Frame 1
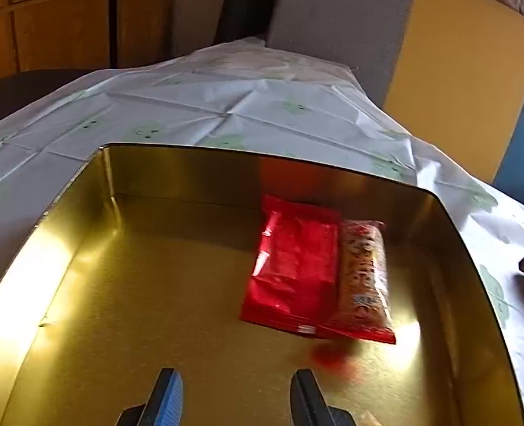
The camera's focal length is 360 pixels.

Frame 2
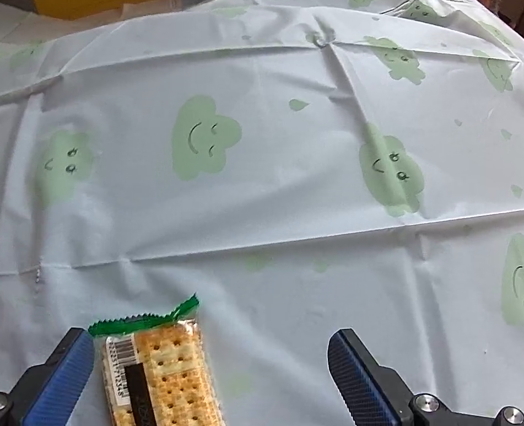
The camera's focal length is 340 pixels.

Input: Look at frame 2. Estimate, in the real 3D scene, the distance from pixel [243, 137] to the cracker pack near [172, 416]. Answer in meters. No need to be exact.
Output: 0.16 m or so.
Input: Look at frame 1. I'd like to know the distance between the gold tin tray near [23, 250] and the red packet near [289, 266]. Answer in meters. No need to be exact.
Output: About 0.16 m.
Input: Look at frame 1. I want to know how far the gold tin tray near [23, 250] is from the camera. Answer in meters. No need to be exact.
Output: About 0.17 m from the camera.
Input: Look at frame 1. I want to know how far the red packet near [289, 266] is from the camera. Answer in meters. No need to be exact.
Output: Maybe 0.23 m.
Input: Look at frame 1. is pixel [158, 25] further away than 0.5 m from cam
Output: Yes
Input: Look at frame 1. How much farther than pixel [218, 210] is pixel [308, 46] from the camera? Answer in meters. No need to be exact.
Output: About 0.65 m further away.
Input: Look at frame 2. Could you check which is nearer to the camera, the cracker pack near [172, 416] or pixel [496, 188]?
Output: Looks like the cracker pack near [172, 416].
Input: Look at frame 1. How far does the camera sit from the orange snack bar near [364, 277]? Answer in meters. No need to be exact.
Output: Around 0.21 m.
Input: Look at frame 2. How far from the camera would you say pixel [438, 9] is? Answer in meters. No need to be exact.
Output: About 0.35 m.
